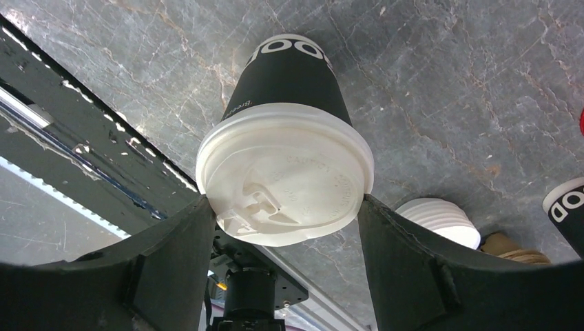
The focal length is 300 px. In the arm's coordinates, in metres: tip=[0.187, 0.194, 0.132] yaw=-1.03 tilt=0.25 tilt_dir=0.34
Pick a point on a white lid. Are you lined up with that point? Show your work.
White lid: at (284, 172)
Spot straight below the gripper: (287, 200)
Gap right in the picture ≈ -0.001 m
Gap up in the picture ≈ 0.025 m
Picture right, in the arm's axes = (cos(yaw), sin(yaw)) = (cos(-1.03), sin(-1.03)) = (0.515, -0.857)
Picture up, in the arm's axes = (-sin(yaw), cos(yaw)) = (0.857, 0.515)
Move = gap right × picture right + gap up × picture up = -0.001 × (0.515, -0.857) + 0.025 × (0.857, 0.515) = (0.021, 0.014) m
Goal = tip + move = (0.187, 0.194) + (0.021, 0.014) = (0.208, 0.208) m
Distance to move = √(0.021² + 0.014²) = 0.025 m
Lined up (within 0.02 m)? 0.025 ≥ 0.02, so no
